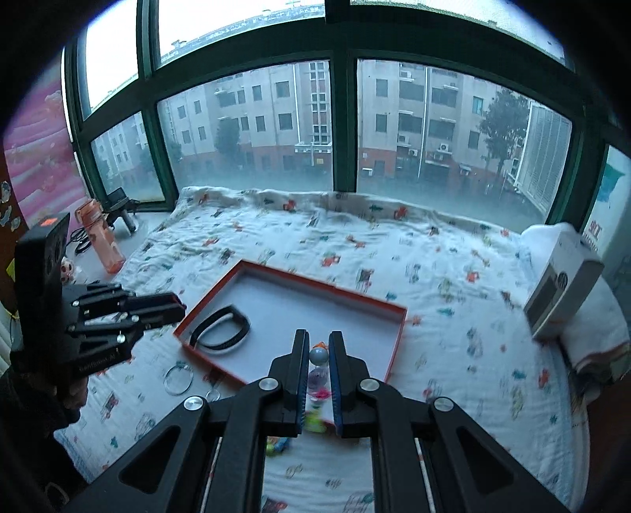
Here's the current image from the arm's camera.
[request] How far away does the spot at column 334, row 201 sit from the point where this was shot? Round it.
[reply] Approx. 56 centimetres.
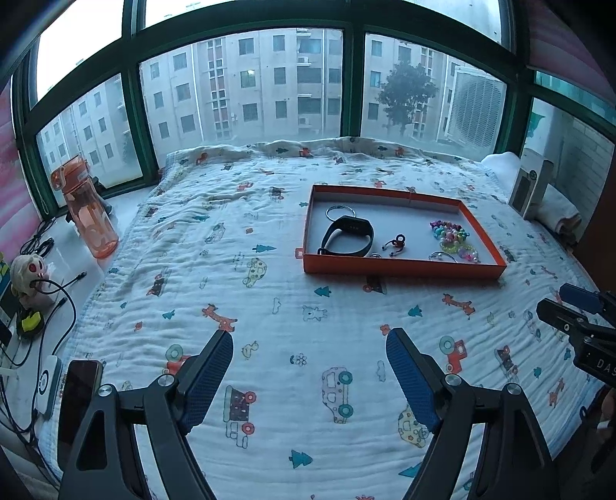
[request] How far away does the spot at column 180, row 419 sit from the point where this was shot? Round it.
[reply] Approx. 5 centimetres.
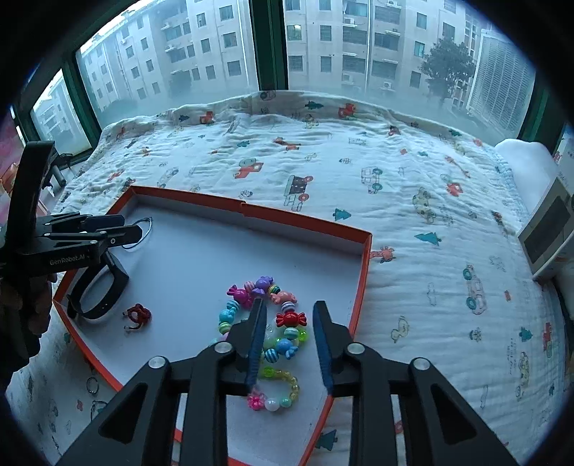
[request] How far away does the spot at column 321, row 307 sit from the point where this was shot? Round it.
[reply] Approx. 11 centimetres.
